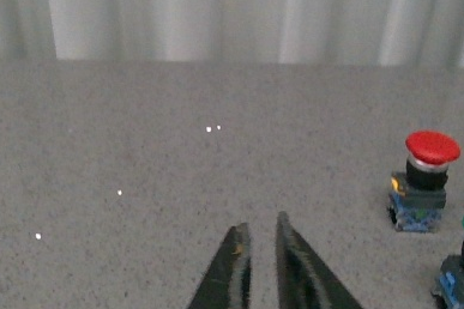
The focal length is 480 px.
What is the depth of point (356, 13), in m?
0.66
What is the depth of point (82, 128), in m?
0.52
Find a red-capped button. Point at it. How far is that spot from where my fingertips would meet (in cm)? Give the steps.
Where the fingertips would meet: pixel (251, 234), depth ≈ 10.2 cm
Red-capped button: pixel (432, 147), depth ≈ 34.8 cm
Forward = object depth - fingertip depth = 34.8 - 10.2 = 24.6 cm
Right of the fingertips ≈ 15.4 cm
Down from the fingertips ≈ -1.1 cm
Distance = sqrt(forward^2 + right^2 + down^2) = sqrt(24.6^2 + 15.4^2 + (-1.1)^2) = 29.0 cm
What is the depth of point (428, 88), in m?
0.62
